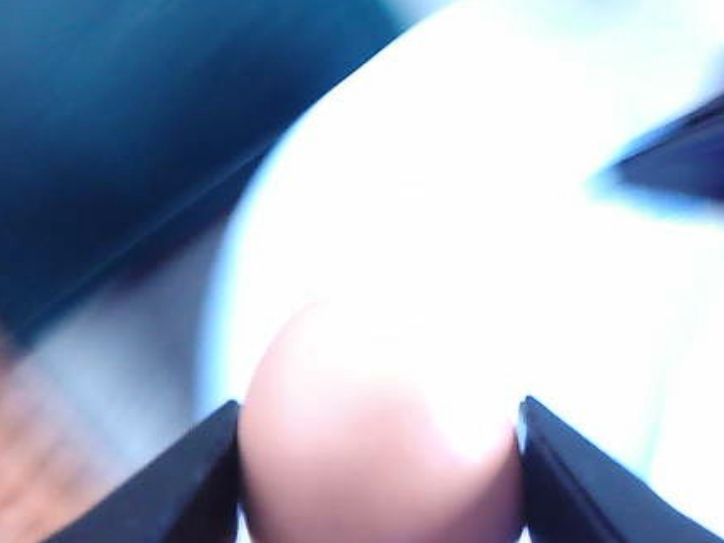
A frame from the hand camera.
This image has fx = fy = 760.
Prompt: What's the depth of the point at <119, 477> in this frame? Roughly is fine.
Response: About 27 cm.

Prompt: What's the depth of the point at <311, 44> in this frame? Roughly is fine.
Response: About 35 cm.

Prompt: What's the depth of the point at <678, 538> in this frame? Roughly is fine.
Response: About 8 cm.

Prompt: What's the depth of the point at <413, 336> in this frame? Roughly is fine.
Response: About 10 cm.

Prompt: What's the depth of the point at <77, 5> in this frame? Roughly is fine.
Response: About 31 cm.

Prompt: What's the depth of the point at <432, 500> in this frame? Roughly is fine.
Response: About 9 cm.

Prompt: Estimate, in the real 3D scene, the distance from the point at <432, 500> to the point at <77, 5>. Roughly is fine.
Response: About 28 cm.

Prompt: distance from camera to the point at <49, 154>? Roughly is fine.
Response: About 29 cm.

